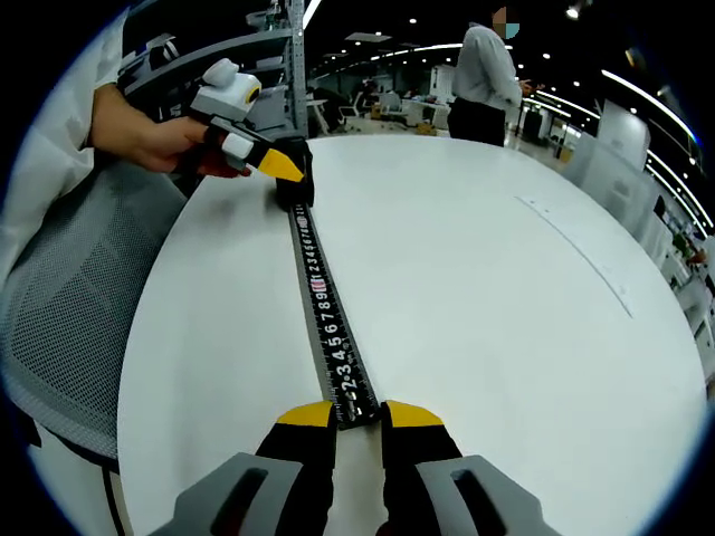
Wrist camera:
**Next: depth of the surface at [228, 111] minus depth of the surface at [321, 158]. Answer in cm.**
-22.7 centimetres

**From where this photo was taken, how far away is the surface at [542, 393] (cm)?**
12.0 centimetres

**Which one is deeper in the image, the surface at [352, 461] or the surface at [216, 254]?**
the surface at [216, 254]

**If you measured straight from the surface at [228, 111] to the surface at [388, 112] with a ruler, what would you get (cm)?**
519.7 centimetres

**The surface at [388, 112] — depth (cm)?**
402.0 centimetres

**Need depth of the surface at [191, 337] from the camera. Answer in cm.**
14.9 centimetres

